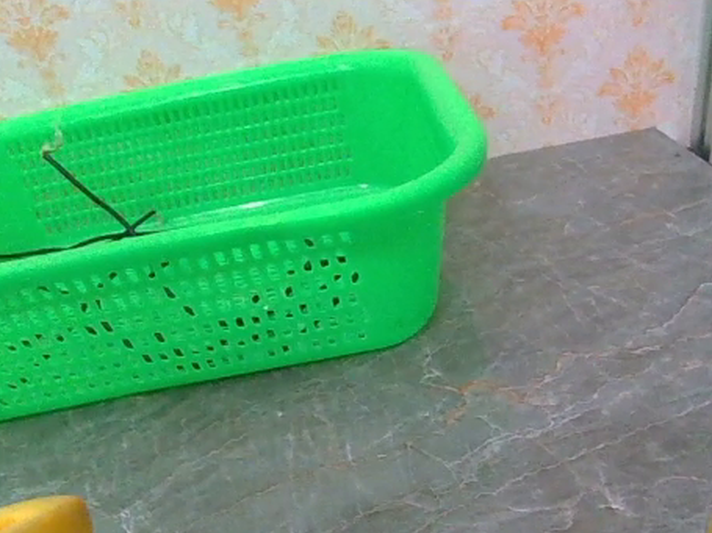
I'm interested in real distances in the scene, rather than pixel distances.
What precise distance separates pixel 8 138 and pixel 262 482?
34.7 cm

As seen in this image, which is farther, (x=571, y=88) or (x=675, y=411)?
(x=571, y=88)

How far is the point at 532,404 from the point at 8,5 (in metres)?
0.427

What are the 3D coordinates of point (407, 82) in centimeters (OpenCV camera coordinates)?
(3.4, -12.0, 40.5)

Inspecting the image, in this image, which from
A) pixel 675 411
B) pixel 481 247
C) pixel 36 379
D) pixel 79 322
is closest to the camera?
pixel 675 411

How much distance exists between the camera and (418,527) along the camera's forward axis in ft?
0.708

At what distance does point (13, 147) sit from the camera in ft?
1.512

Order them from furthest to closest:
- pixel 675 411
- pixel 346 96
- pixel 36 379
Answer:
pixel 346 96, pixel 36 379, pixel 675 411

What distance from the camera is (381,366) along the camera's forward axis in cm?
29.7

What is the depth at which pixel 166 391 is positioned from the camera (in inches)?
12.34

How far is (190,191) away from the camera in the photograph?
0.473m

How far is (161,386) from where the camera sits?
0.302m

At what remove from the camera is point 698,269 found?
312mm

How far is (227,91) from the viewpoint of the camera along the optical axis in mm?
450

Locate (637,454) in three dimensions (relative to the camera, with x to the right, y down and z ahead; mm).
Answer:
(108, 72, 223)

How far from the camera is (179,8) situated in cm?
43.9

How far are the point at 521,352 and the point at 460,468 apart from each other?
0.243 ft

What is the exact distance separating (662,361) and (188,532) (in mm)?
212

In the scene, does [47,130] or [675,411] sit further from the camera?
[47,130]

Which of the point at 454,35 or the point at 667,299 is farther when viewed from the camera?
the point at 454,35

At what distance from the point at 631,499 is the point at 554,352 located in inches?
3.37

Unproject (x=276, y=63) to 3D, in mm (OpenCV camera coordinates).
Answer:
(-57, -148, 458)

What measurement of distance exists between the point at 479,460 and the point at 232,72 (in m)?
0.338
